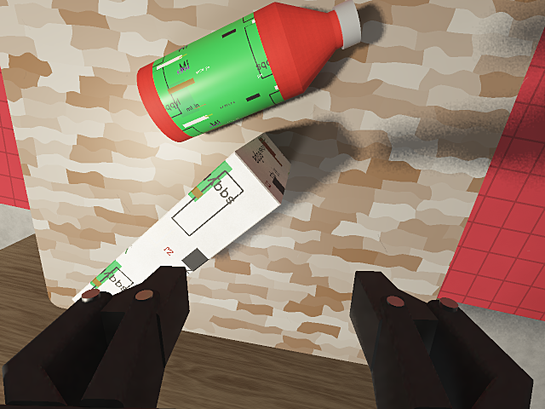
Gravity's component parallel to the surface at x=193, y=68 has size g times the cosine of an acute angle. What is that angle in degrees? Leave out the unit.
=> 73
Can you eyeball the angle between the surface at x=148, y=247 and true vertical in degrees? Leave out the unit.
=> 90
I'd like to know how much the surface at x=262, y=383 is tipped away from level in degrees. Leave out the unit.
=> 90
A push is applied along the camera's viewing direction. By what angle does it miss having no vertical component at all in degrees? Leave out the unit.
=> 69
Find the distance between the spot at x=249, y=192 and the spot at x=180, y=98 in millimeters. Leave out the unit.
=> 102
